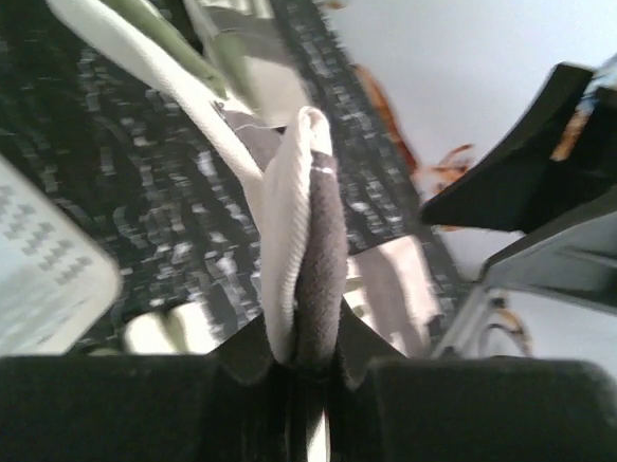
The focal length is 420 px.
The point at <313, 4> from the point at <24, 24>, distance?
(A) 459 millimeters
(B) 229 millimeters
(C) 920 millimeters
(A) 459 millimeters
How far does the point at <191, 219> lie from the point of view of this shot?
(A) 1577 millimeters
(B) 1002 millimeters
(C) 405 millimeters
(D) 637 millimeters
(C) 405 millimeters
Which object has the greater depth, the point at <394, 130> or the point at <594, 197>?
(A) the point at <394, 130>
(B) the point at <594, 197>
(A) the point at <394, 130>
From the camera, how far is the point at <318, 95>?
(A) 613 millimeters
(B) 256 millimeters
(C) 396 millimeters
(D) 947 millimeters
(A) 613 millimeters
